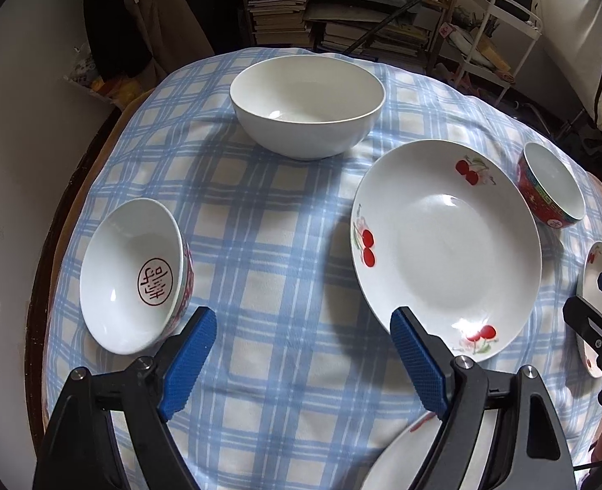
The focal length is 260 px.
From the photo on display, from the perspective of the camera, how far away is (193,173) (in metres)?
0.223

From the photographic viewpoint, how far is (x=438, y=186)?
0.208 metres

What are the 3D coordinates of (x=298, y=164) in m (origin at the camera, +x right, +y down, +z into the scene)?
(-0.002, -0.072, 0.223)

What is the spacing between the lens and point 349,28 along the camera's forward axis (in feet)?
2.041

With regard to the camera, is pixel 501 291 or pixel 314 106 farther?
pixel 314 106

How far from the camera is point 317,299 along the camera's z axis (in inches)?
7.20

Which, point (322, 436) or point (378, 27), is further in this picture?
point (378, 27)

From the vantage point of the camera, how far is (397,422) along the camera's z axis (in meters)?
0.155

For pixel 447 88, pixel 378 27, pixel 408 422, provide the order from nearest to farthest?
pixel 408 422 < pixel 447 88 < pixel 378 27

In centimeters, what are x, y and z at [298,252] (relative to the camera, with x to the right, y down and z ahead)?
(-0.2, 0.6, 19.1)

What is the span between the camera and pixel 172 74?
0.329 meters

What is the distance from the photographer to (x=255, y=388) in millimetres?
167

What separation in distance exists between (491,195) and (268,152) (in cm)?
22.2

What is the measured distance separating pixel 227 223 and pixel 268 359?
112 mm

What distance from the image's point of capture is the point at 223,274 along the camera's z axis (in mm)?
191

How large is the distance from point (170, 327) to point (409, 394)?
179mm

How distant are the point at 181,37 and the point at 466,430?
1.020 m

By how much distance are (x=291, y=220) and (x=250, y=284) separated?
0.193 feet

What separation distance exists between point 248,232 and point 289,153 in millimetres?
72

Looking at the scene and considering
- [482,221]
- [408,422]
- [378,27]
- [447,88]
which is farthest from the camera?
[378,27]

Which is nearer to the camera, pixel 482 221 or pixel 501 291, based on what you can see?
pixel 501 291

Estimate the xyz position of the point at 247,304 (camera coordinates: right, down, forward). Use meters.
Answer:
(-0.039, 0.043, 0.181)

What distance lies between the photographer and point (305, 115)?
24.8 cm
